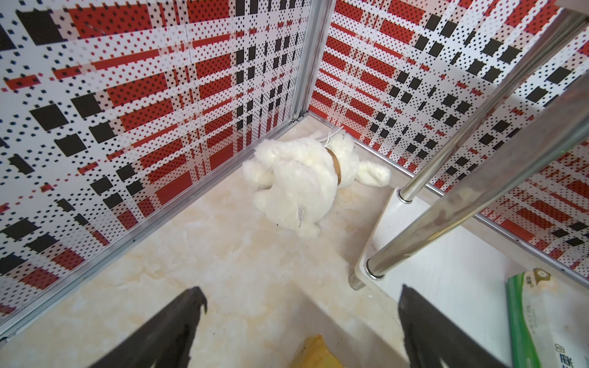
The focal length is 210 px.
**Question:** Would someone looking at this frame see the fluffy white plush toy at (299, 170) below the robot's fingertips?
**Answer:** No.

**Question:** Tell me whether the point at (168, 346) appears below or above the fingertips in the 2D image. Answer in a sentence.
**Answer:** In the 2D image, the point at (168, 346) is below the fingertips.

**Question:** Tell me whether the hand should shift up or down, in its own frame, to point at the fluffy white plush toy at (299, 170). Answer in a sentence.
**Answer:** Move down.

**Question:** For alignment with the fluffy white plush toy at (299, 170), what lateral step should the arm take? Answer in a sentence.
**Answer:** That's 4 mm to the right.

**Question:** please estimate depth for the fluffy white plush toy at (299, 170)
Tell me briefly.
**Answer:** Approximately 299 mm.

